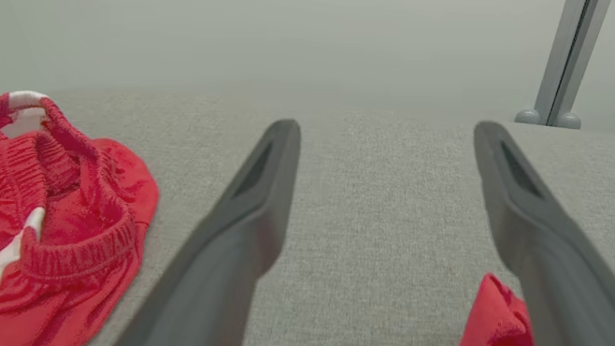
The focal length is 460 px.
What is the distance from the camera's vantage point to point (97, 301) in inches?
9.86

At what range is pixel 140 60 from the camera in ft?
2.598

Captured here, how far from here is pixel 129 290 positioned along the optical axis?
26.7 centimetres

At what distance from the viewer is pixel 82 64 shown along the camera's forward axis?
0.822 meters

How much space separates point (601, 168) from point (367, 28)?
42.0 cm

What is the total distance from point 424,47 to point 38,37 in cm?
62.9

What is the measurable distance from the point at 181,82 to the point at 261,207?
0.760 metres

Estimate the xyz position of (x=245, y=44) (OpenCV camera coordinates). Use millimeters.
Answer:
(-98, -204, 733)

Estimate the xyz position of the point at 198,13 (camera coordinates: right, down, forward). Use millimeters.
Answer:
(-168, -246, 720)

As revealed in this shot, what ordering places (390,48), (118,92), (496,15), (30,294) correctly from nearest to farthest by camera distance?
(30,294)
(118,92)
(496,15)
(390,48)

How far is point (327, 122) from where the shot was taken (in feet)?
1.363

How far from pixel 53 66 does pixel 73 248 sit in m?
0.710

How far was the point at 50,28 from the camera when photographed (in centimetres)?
79.3

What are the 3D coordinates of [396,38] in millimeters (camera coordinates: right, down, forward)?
(133, -204, 671)

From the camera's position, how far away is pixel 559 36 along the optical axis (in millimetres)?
615

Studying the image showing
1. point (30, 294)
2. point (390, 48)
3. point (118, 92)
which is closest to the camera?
point (30, 294)

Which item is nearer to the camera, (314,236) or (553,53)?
(314,236)

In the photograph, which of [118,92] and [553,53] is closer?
[118,92]

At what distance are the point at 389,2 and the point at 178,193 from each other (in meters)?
0.453

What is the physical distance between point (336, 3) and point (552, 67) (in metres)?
0.353

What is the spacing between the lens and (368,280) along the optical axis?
265 millimetres

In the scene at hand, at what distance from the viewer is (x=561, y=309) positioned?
0.062 meters

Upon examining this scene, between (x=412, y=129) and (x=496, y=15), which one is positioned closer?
(x=412, y=129)
